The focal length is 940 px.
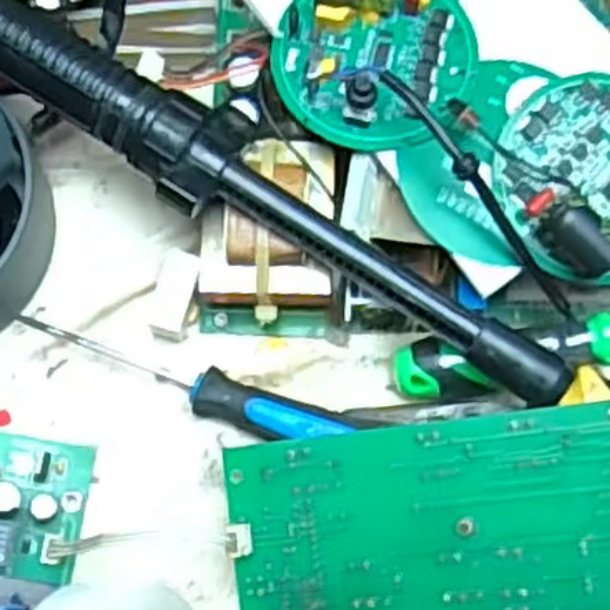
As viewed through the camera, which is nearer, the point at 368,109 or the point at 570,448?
the point at 570,448

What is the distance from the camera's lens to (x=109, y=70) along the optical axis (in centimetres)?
32.4

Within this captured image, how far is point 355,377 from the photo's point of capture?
35.5 centimetres

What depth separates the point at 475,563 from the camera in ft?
0.980

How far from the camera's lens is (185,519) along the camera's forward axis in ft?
1.112

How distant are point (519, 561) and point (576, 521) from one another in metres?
0.022

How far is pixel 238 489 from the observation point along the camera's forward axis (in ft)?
1.059

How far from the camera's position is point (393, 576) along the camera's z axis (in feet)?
1.000

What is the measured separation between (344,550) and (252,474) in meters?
0.041

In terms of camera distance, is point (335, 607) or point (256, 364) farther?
point (256, 364)

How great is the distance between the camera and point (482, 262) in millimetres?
331

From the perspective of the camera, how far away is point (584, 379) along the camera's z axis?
336mm

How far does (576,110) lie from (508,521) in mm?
143

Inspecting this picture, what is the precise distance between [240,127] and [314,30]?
0.043m

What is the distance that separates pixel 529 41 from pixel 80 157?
0.581 ft

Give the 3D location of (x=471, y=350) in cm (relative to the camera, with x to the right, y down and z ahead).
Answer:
(5.6, 1.5, 31.9)

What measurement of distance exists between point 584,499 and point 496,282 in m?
0.081

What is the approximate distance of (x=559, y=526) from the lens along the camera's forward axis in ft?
0.959

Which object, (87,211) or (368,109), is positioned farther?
(87,211)

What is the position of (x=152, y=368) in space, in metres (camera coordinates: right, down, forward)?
(-0.059, 0.024, 0.361)

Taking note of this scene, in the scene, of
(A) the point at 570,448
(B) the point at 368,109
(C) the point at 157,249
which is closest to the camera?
(A) the point at 570,448

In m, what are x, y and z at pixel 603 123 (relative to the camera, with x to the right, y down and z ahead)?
(0.103, -0.062, 0.336)

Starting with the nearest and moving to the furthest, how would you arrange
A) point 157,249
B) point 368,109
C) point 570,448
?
point 570,448 → point 368,109 → point 157,249
